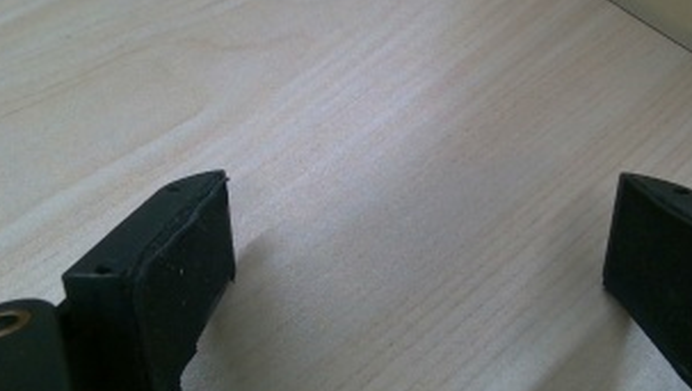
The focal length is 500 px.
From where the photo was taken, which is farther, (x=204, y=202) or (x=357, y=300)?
(x=357, y=300)

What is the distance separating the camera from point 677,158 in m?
0.116

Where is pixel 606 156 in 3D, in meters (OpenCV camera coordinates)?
(0.064, -0.010, 0.117)

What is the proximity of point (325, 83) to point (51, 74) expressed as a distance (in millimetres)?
72

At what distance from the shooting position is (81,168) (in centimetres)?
12.1

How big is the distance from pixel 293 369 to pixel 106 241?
0.046 meters

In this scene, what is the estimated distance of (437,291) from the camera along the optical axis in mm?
105

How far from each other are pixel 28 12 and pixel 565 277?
0.519 feet

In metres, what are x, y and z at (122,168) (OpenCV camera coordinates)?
(-0.053, -0.007, 0.121)

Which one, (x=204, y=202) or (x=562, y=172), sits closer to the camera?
(x=204, y=202)

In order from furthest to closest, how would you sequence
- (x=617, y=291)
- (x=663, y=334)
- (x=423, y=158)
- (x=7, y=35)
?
(x=7, y=35), (x=423, y=158), (x=617, y=291), (x=663, y=334)

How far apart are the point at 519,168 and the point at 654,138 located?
0.037 meters

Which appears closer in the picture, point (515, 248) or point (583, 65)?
point (515, 248)

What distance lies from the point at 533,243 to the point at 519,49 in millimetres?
56

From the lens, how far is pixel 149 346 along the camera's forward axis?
0.218 feet

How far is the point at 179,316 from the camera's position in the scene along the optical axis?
0.245 feet

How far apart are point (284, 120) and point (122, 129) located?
0.131 feet

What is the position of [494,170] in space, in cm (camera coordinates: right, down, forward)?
(3.6, -0.6, 11.6)

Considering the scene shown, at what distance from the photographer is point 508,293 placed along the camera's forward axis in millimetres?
104

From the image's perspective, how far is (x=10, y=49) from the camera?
13.8 cm

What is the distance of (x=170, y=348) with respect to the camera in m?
0.072

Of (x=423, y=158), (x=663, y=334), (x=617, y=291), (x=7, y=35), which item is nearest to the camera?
(x=663, y=334)

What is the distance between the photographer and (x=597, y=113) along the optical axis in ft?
0.401
